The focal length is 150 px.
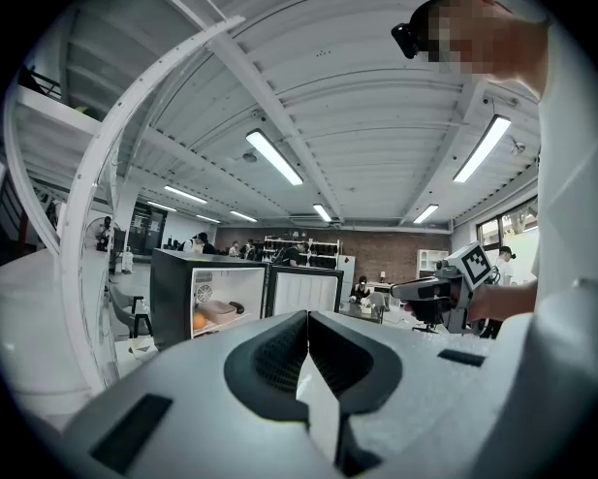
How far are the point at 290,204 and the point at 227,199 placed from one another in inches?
80.81

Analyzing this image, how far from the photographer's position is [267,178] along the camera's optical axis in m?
3.071

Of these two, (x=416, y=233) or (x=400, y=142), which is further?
(x=416, y=233)

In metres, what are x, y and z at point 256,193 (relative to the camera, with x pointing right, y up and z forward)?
(-1.163, 1.253, 3.819)

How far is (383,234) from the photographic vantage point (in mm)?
4417

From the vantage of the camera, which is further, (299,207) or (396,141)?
(299,207)

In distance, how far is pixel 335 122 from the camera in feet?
4.741

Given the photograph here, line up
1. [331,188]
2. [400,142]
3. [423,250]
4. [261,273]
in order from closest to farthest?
1. [261,273]
2. [400,142]
3. [331,188]
4. [423,250]

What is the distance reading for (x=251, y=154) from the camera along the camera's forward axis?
173.9cm

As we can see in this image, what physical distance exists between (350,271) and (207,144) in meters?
4.690

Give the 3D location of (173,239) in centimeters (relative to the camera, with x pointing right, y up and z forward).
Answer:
(-443.9, -1.3, 428.2)

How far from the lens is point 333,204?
3.701 metres

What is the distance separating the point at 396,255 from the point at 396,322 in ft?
7.334

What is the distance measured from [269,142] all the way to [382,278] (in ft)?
15.268

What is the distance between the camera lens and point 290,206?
15.327ft

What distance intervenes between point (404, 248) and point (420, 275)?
1.000 m

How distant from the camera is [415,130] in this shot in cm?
120.1

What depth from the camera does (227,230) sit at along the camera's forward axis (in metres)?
5.411

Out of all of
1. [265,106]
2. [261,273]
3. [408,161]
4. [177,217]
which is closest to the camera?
[261,273]

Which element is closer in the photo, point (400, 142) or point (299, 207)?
point (400, 142)

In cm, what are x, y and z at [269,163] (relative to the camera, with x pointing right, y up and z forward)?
(-53.5, 138.6, 247.5)

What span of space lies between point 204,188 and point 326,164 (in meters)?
3.470

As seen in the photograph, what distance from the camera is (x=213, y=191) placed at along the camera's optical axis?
385.6 cm
